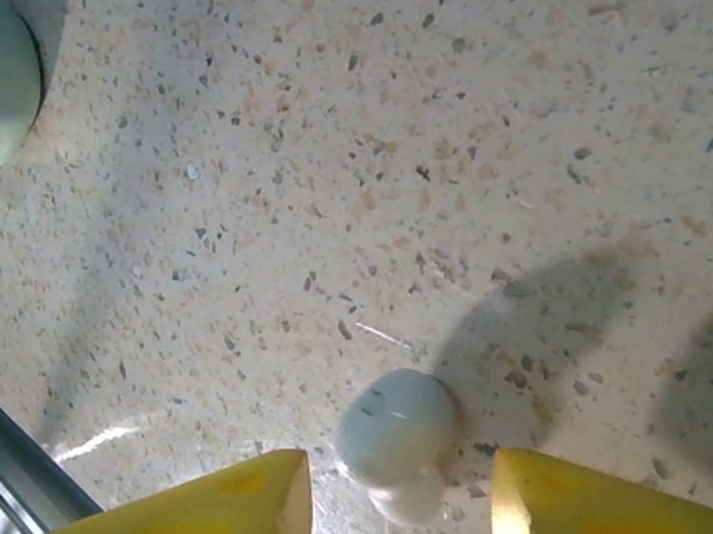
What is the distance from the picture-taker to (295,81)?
0.116m

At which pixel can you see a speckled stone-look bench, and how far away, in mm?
(656,47), 73 mm

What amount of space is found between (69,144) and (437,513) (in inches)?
5.50

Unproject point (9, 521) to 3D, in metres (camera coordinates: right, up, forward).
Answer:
(-0.162, -0.118, 0.317)

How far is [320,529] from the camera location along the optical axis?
0.142m

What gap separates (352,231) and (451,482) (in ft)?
0.151

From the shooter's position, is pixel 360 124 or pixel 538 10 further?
pixel 360 124

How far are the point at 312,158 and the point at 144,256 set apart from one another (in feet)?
0.231

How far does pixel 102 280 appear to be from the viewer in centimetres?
18.8

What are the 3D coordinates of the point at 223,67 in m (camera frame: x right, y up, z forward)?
(-0.026, 0.039, 0.129)

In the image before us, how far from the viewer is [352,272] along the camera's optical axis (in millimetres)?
117

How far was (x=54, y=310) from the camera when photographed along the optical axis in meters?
0.219

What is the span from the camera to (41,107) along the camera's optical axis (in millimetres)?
192

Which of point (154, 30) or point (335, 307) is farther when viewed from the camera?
point (154, 30)

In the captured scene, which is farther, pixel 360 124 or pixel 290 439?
pixel 290 439

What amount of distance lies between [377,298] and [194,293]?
5.9cm

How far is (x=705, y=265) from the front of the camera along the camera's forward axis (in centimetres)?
7.5

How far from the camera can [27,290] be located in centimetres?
23.2
